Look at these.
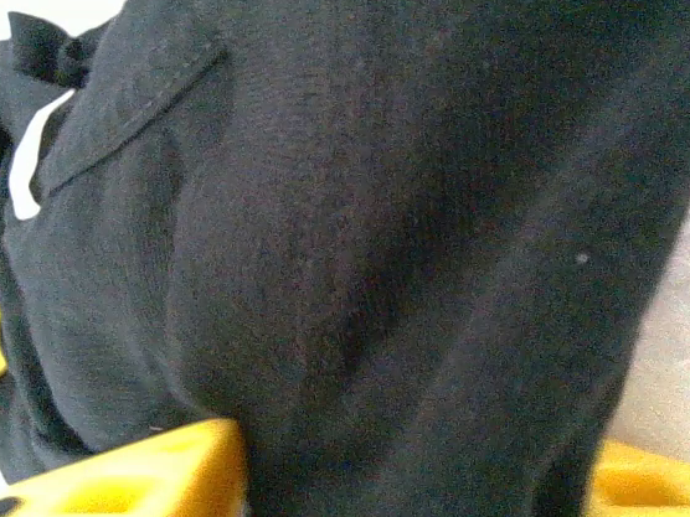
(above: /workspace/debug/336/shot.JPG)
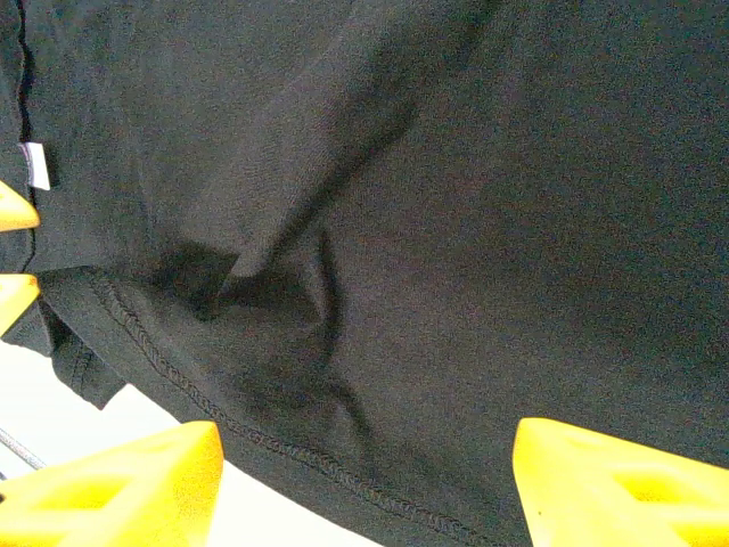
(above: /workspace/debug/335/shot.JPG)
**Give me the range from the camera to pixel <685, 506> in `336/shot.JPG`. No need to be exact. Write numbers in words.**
Two inches

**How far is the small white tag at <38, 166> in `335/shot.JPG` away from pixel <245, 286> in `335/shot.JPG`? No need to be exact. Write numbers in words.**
Seven inches

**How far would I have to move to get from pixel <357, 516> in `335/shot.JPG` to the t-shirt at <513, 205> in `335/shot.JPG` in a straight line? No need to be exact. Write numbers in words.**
Five inches

